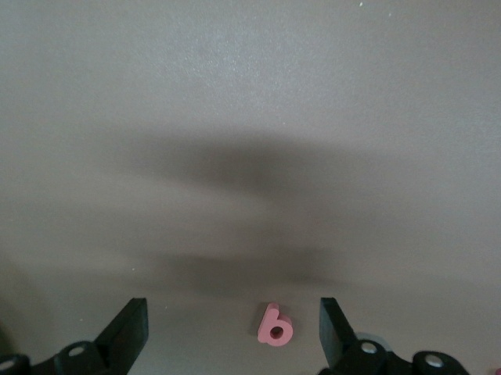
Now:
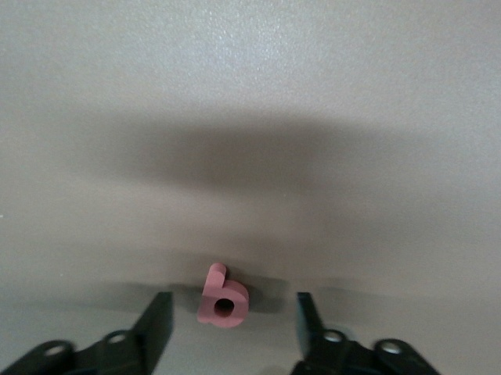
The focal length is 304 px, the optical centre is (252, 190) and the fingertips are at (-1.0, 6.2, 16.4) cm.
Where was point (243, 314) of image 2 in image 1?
[290, 336]
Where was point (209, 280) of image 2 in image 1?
[267, 314]
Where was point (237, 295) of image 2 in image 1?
[286, 324]
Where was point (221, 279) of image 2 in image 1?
[276, 313]
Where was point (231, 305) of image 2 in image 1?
[282, 330]
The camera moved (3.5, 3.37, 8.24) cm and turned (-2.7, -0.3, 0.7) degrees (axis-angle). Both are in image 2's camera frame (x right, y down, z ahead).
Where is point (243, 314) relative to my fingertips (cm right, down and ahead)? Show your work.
In image 1: (290, 336)
Lens distortion: small
Corrected for the turn = (290, 336) rotated by (2.7, 0.3, -0.7) degrees = (292, 318)
Parallax in x = 292 - 243 = 49 px
Pixels from centre = 292 - 252 = 40 px
Depth = (focal length * move right - pixels from centre * move ahead) / parallax = (304 * 3.5 - 40 * 8.24) / 49 = (1064 - 329.6) / 49 = 734.4 / 49 = 15.0 cm
Right of the camera = (x - centre x) * depth / focal length = (243 - 252) * 15.0 / 304 = -0.4 cm
Down from the camera = (y - centre y) * depth / focal length = (314 - 190) * 15.0 / 304 = 6.1 cm
Offset = (right, down, depth) - fingertips = (-0.4, 6.1, 15.0) - (-1.0, 6.2, 16.4) = (0.6, -0.1, -1.4) cm
Between the fingers? yes
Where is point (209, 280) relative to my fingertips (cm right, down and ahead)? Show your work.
In image 1: (267, 314)
Lens distortion: small
Corrected for the turn = (267, 314) rotated by (2.7, 0.3, -0.7) degrees = (270, 297)
Parallax in x = 270 - 209 = 61 px
Pixels from centre = 270 - 252 = 18 px
Depth = (focal length * move right - pixels from centre * move ahead) / parallax = (304 * 3.5 - 18 * 8.24) / 61 = (1064 - 148.32) / 61 = 915.68 / 61 = 15.0 cm
Right of the camera = (x - centre x) * depth / focal length = (209 - 252) * 15.0 / 304 = -2.1 cm
Down from the camera = (y - centre y) * depth / focal length = (280 - 190) * 15.0 / 304 = 4.4 cm
Offset = (right, down, depth) - fingertips = (-2.1, 4.4, 15.0) - (-1.0, 6.2, 16.4) = (-1.1, -1.8, -1.4) cm
Between the fingers? no
